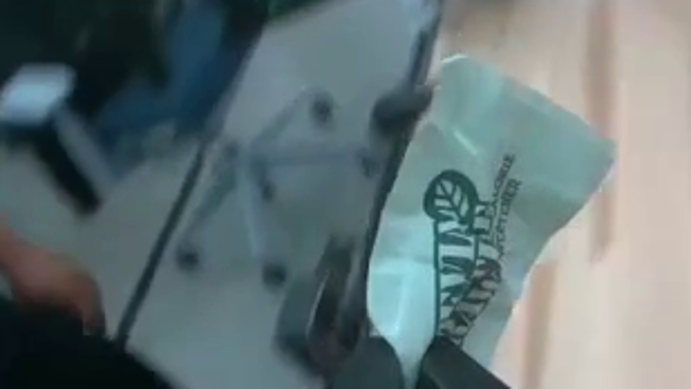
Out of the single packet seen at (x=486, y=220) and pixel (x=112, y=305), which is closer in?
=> the single packet seen at (x=486, y=220)
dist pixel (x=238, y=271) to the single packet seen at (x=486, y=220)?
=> 1.89m
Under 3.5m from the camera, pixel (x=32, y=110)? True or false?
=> true
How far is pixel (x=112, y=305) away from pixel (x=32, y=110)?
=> 0.91m
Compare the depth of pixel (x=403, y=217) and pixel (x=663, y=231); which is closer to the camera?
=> pixel (x=403, y=217)
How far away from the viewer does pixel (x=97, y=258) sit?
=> 2.49m
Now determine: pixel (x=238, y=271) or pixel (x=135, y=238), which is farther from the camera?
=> pixel (x=135, y=238)
